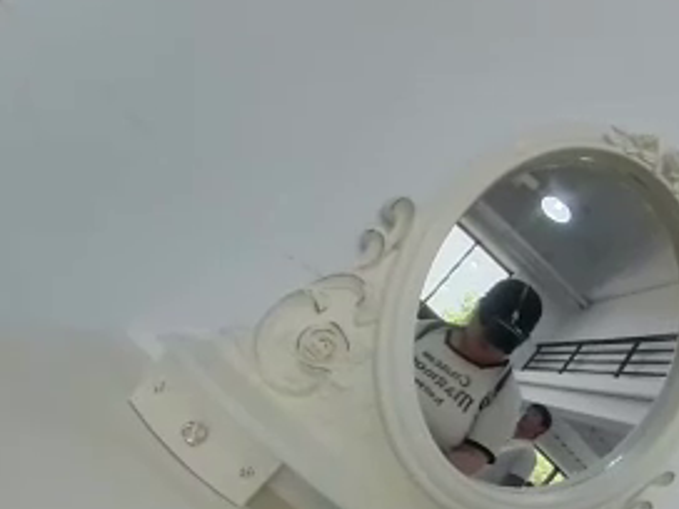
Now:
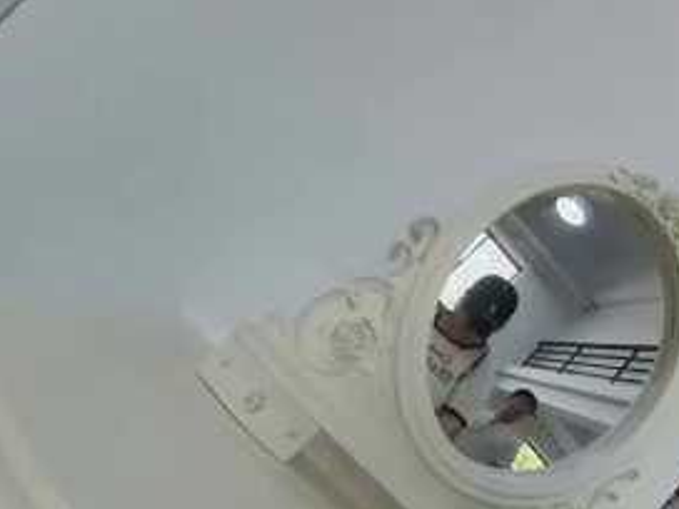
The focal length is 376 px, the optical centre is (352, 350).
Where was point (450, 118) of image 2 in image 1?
[416, 89]
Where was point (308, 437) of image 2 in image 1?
[268, 473]
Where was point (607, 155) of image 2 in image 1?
[596, 118]
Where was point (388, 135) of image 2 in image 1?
[346, 113]
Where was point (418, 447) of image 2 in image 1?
[410, 471]
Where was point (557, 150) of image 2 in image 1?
[538, 118]
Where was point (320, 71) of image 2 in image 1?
[267, 53]
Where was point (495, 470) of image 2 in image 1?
[508, 490]
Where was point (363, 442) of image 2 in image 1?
[344, 472]
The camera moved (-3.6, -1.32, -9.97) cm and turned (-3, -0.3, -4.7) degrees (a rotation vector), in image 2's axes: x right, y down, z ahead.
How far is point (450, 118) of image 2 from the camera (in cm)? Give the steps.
Match in image 1: (416, 89)
Lens distortion: too large to triangulate
Estimated depth ≈ 57.7 cm
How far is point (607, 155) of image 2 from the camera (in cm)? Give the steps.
Match in image 1: (596, 118)
Lens distortion: too large to triangulate
Estimated depth ≈ 57.9 cm
